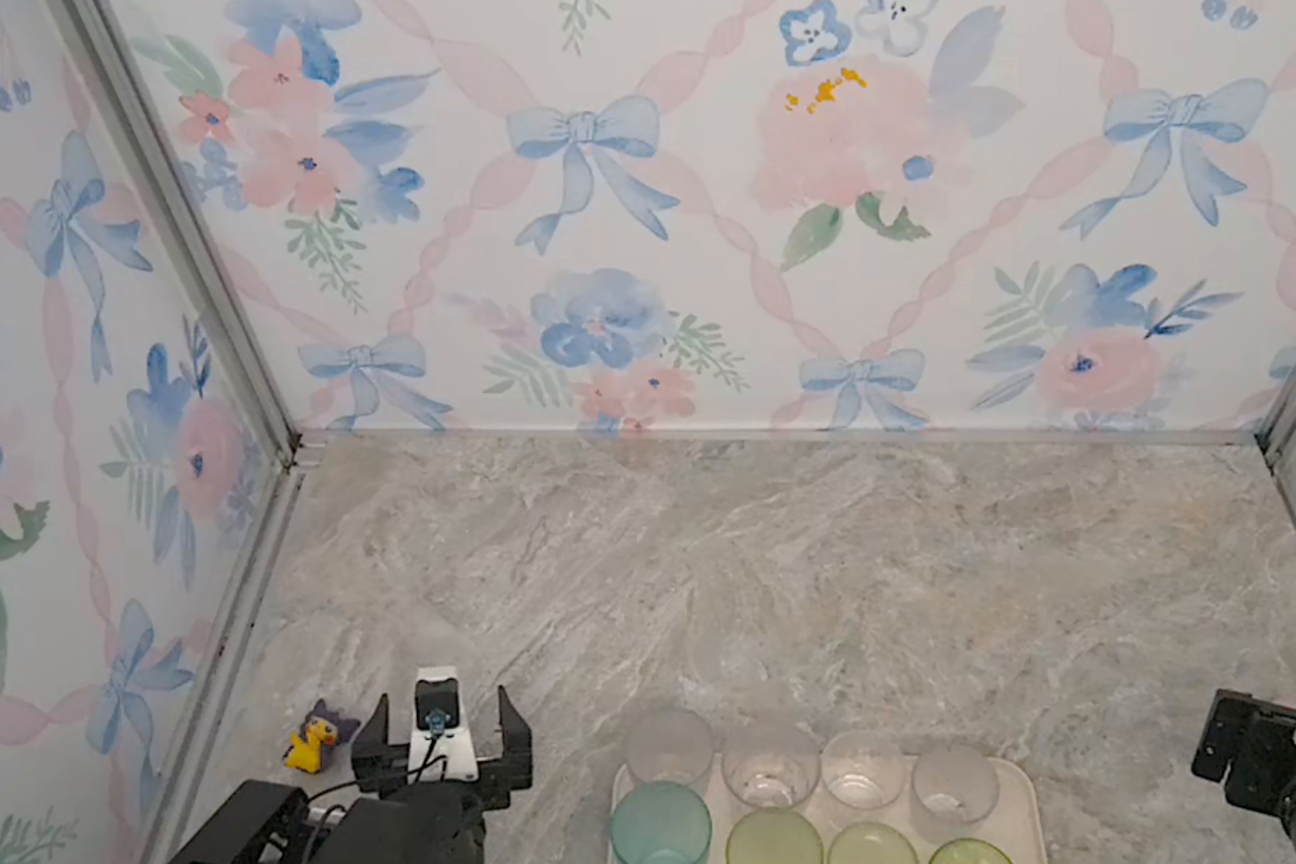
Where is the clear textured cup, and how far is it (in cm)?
(672, 746), 88.5 cm
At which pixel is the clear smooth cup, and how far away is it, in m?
(778, 765), 0.895 m
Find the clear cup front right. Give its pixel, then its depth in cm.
(1027, 704), 102.1 cm
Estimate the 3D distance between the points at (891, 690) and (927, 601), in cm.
12.0
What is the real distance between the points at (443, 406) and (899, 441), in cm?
55.5
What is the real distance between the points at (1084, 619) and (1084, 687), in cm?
8.6
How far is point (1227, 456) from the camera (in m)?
1.25
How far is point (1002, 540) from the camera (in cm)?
115.9
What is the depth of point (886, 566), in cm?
113.2
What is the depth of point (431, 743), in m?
0.75
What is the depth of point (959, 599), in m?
1.10
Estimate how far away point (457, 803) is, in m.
0.71
